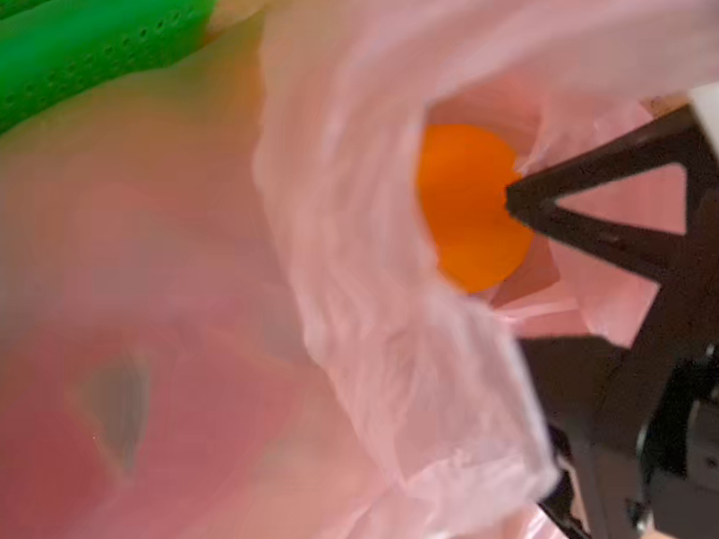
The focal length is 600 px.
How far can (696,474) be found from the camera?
0.352 ft

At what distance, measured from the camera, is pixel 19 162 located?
18.1 centimetres

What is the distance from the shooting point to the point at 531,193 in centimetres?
20.3

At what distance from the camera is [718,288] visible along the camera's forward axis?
0.388 ft

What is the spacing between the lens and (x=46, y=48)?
0.593 ft

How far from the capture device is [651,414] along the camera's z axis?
0.107 m

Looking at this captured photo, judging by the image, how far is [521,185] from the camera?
206mm

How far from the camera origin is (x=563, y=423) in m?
0.118
